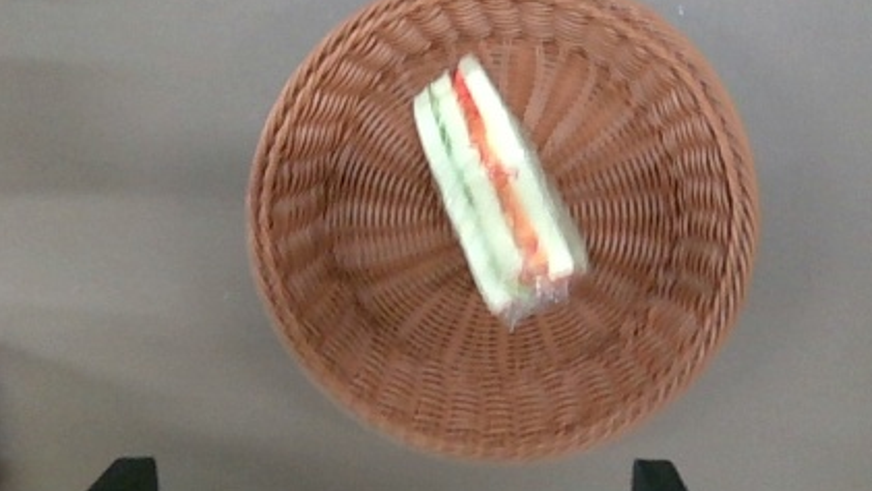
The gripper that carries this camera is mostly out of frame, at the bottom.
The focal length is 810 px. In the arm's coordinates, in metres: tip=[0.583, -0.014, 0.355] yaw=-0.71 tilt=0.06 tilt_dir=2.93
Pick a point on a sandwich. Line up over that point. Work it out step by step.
Sandwich: pixel (498, 191)
Going straight down, the gripper lands at: (459, 220)
Gap right in the image: about 0.020 m
Gap up in the image: about 0.014 m
Image right, in the arm's axes = (cos(yaw), sin(yaw)) = (cos(-0.71), sin(-0.71)) = (0.758, -0.652)
Image up, in the arm's axes = (-sin(yaw), cos(yaw)) = (0.652, 0.758)
Move = gap right * image right + gap up * image up = 0.020 * (0.758, -0.652) + 0.014 * (0.652, 0.758) = (0.024, -0.002) m
Target = tip + move = (0.583, -0.014) + (0.024, -0.002) = (0.607, -0.016) m
Length of the move = sqrt(0.024^2 + (-0.002)^2) = 0.024 m
Lined up to begin with (within 0.02 m)? 0.024 >= 0.02, so no
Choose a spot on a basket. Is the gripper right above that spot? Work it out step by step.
Basket: pixel (353, 266)
Going straight down, the gripper lands at: (459, 220)
Gap right in the image: about -0.074 m
Gap up in the image: about -0.049 m
Image right, in the arm's axes = (cos(yaw), sin(yaw)) = (cos(-0.71), sin(-0.71)) = (0.758, -0.652)
Image up, in the arm's axes = (-sin(yaw), cos(yaw)) = (0.652, 0.758)
Move = gap right * image right + gap up * image up = -0.074 * (0.758, -0.652) + (-0.049) * (0.652, 0.758) = (-0.088, 0.011) m
Target = tip + move = (0.583, -0.014) + (-0.088, 0.011) = (0.495, -0.003) m
Length of the move = sqrt((-0.088)^2 + 0.011^2) = 0.089 m
Lined up (within 0.02 m)? 0.089 >= 0.02, so no
